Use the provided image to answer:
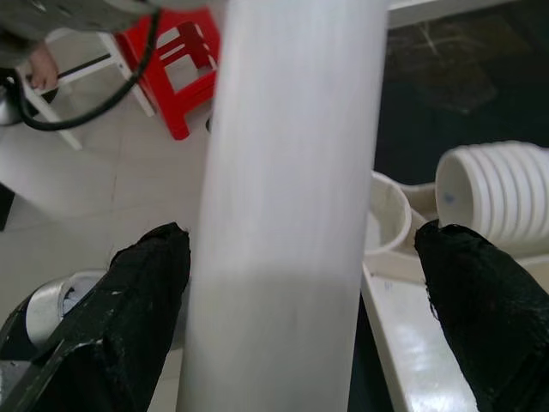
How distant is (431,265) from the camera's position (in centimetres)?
9.1

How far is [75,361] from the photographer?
0.06 m

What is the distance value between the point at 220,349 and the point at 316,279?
0.03 meters

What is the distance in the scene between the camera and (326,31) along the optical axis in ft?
0.26

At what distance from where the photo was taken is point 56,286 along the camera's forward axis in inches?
12.39

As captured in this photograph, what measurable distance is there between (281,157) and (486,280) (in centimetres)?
4.9

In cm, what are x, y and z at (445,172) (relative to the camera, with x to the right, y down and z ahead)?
(11.1, -1.9, 22.8)

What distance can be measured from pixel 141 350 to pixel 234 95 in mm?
59

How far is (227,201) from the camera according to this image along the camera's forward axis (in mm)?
81

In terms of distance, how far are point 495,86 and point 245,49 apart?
0.872 feet

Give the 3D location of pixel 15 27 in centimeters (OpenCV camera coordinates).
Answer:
(-11.6, -7.8, 15.8)

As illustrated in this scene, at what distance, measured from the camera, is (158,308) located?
79mm

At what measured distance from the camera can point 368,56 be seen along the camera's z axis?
0.09m

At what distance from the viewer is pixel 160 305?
0.08 metres

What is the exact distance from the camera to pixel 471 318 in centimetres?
7.4

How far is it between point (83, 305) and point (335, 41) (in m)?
0.08

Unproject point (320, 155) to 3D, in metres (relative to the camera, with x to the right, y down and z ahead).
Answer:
(0.010, -0.010, 0.078)

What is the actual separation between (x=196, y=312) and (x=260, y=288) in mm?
18
